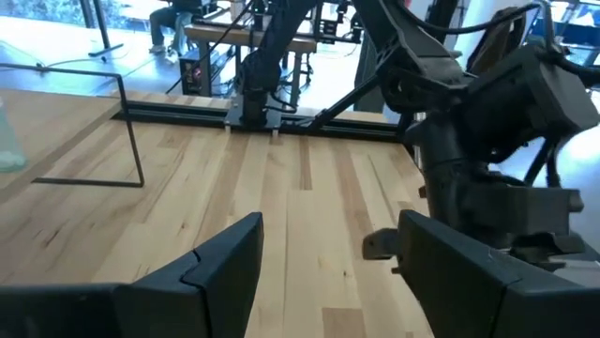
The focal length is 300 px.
Must the end effector translate rightward to align with the bottle seen at (13, 160)?
No.
Tell me how far into the scene the bottle seen at (13, 160) sits, measured from the camera. I need it in mm. A rough figure will do.
Roughly 260 mm.
